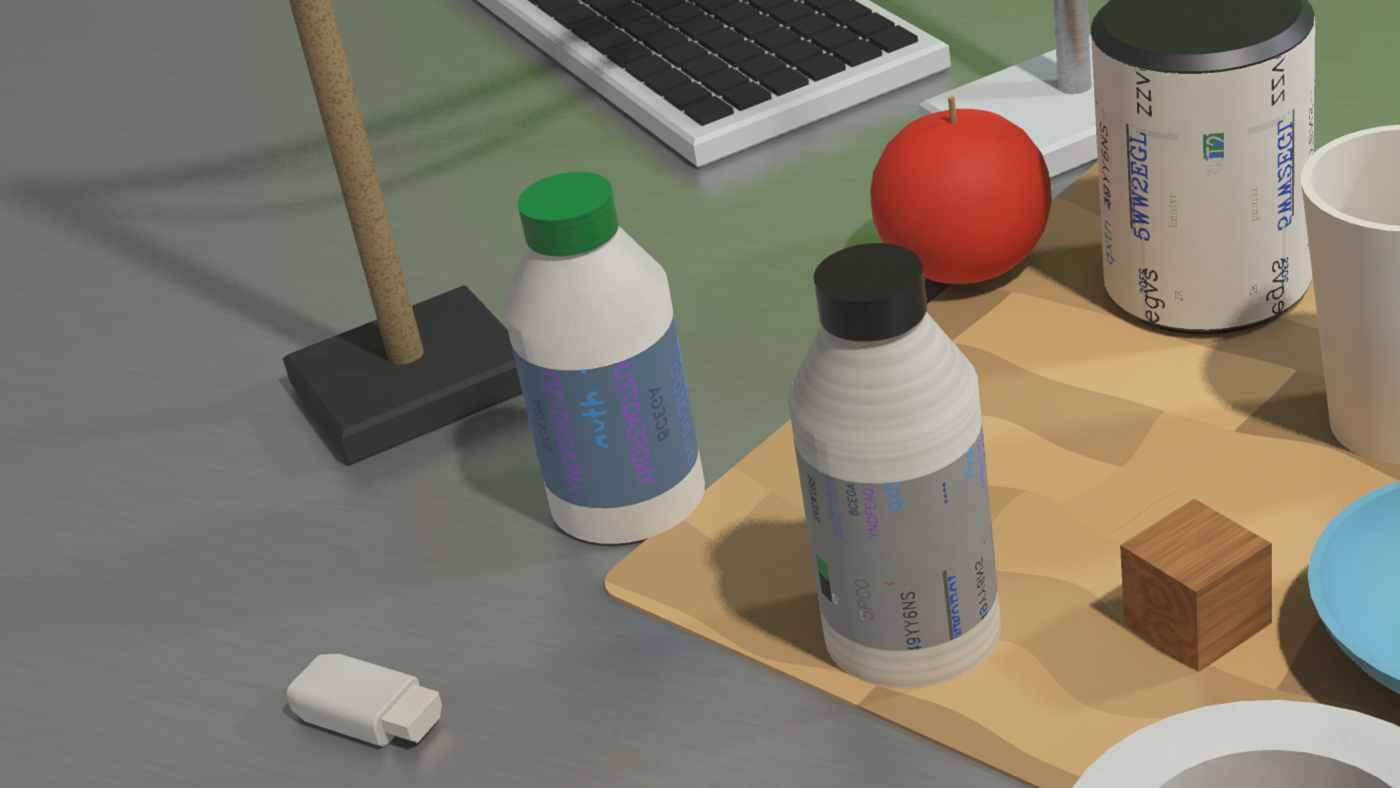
What's the depth of the block at (1197, 584) in this frame in centimetres? Digits only.
62.1
Say the depth of point (711, 38). Answer in centimetres. Digits only.
100.0
The bottle at (600, 367) — depth in centimetres? Digits only.
68.7
